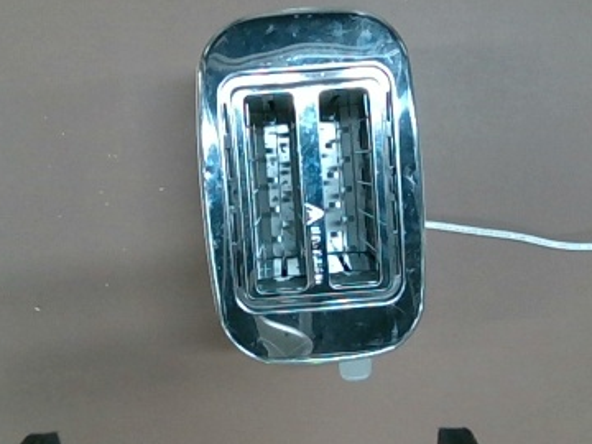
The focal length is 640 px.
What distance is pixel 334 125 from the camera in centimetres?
48.4

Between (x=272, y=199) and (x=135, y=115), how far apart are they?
0.21 metres

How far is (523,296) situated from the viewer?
0.63m

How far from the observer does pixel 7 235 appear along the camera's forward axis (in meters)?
0.62

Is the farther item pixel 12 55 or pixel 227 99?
pixel 12 55

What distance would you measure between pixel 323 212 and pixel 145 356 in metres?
0.28

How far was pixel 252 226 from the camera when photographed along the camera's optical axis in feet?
1.47

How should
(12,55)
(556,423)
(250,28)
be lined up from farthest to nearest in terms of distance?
(556,423), (12,55), (250,28)

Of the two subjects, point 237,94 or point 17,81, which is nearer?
point 237,94

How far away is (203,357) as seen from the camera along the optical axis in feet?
2.07

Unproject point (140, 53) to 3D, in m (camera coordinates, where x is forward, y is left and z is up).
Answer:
(0.602, 0.148, 0.161)

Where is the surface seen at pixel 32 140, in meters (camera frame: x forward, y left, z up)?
(0.609, 0.254, 0.079)

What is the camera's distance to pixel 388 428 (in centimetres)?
64.0

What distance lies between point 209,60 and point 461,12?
0.949ft

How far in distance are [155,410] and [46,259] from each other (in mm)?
184

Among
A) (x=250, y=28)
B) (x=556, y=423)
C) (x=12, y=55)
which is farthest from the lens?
(x=556, y=423)

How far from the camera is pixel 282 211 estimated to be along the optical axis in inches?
18.63

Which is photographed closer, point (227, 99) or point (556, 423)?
point (227, 99)

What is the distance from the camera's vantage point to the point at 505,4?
599mm

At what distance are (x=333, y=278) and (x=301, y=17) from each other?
18.3cm

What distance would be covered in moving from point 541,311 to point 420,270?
23.9cm

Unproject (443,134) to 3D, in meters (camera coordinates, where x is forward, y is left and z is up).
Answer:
(0.611, -0.141, 0.085)

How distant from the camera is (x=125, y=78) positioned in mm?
604
